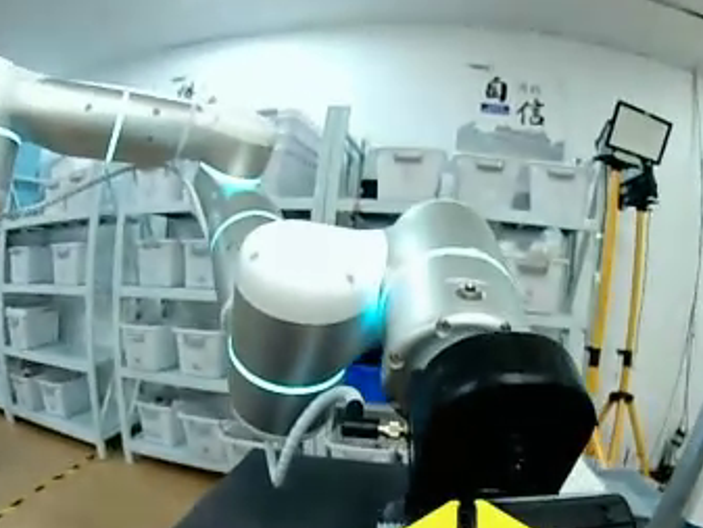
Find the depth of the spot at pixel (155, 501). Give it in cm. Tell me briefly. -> The depth of the spot at pixel (155, 501) is 176.0 centimeters.
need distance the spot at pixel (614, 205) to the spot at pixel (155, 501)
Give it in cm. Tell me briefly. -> Straight-line distance, the spot at pixel (614, 205) to the spot at pixel (155, 501): 244.5 centimeters.
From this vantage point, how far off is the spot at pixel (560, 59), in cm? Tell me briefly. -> From the lens, the spot at pixel (560, 59) is about 223.0 centimeters away.
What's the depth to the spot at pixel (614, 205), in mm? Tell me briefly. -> In this image, the depth of the spot at pixel (614, 205) is roughly 1526 millimeters.
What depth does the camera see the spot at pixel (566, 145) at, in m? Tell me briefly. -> The spot at pixel (566, 145) has a depth from the camera of 2.201 meters.
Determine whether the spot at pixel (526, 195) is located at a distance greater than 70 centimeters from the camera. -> Yes
